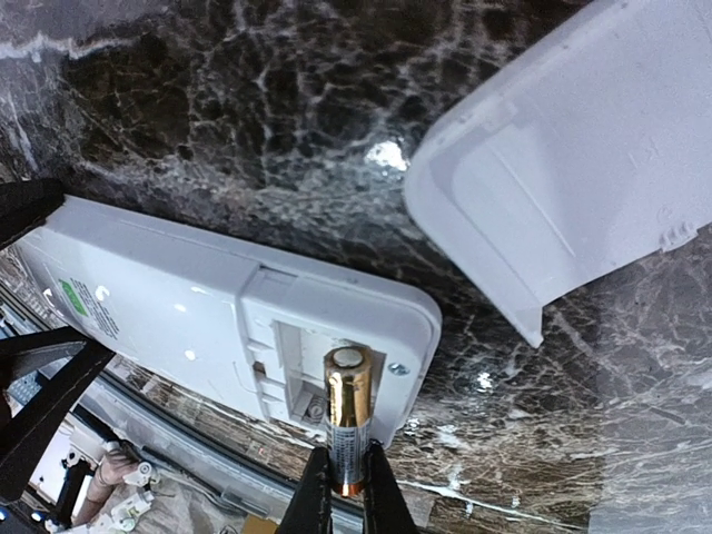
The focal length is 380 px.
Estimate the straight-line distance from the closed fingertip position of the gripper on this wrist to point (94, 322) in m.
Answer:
0.086

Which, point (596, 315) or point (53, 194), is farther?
point (53, 194)

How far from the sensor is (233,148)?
0.062 m

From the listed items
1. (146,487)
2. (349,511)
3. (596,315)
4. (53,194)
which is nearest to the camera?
(596,315)

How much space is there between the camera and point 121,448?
756 millimetres

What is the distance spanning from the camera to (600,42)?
3.1cm

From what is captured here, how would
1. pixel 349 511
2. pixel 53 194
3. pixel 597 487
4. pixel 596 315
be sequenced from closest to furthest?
1. pixel 596 315
2. pixel 53 194
3. pixel 597 487
4. pixel 349 511

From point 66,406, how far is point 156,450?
47.9cm

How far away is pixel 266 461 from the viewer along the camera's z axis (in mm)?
228

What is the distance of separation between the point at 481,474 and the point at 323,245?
116 mm

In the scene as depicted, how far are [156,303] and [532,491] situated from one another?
0.507 ft

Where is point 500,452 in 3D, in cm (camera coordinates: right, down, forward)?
(5.1, 6.0, 10.8)

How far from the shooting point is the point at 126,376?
0.216 meters

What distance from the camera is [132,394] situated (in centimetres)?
24.9

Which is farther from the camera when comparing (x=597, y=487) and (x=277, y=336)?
(x=597, y=487)

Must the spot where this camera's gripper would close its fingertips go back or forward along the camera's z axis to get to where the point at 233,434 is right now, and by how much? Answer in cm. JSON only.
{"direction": "forward", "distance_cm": 11.3}

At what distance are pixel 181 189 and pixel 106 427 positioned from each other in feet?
2.995

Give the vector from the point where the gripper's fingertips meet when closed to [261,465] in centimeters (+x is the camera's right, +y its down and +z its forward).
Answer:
(-6.0, 9.0, 15.1)

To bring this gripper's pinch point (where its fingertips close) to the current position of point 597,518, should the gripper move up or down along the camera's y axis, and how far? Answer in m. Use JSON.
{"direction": "down", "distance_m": 0.079}

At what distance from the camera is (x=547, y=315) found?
63mm

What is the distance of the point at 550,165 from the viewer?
44mm

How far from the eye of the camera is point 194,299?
0.227 feet

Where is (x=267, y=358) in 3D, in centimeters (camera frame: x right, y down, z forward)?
(-1.6, 1.9, 7.6)

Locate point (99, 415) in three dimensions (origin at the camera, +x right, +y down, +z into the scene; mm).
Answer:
(-425, 255, 532)

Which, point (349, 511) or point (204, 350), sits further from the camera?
point (349, 511)

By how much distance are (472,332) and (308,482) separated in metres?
0.047

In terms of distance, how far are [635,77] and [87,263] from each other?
10.8 cm
